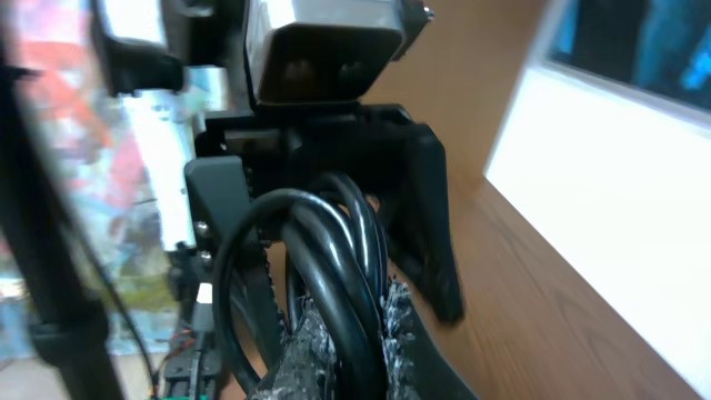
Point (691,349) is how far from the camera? 59.1 centimeters
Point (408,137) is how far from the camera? 16.3 centimeters
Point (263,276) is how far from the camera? 12.2 centimeters
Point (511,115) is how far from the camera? 105.9 centimeters
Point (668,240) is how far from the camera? 63.0 centimeters
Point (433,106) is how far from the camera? 103.1 centimeters
